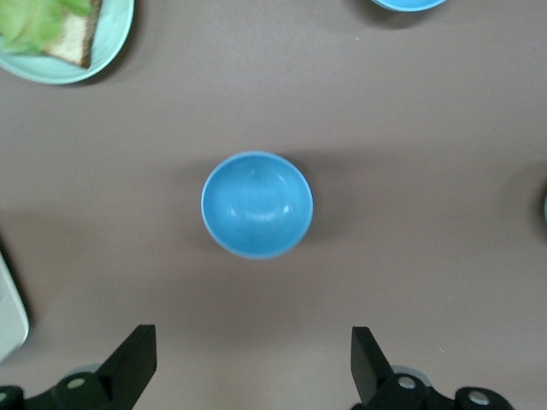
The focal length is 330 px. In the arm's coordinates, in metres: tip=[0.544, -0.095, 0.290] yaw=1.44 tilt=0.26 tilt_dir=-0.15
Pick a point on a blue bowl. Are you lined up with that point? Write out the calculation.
Blue bowl: at (257, 201)
Where the gripper would land: (268, 183)
Offset right in the picture ≈ -0.015 m
Offset up in the picture ≈ -0.024 m
Picture right, in the arm's axes = (cos(yaw), sin(yaw)) = (cos(1.44), sin(1.44)) = (0.130, 0.991)
Picture up, in the arm's axes = (-sin(yaw), cos(yaw)) = (-0.991, 0.130)
Move = offset right · picture right + offset up · picture up = -0.015 · (0.130, 0.991) + (-0.024) · (-0.991, 0.130) = (0.022, -0.018) m
Goal = tip + move = (0.544, -0.095) + (0.022, -0.018) = (0.566, -0.113) m
Length of the move = √(0.022² + (-0.018)²) = 0.028 m
Lined up (within 0.02 m)? 0.028 ≥ 0.02, so no
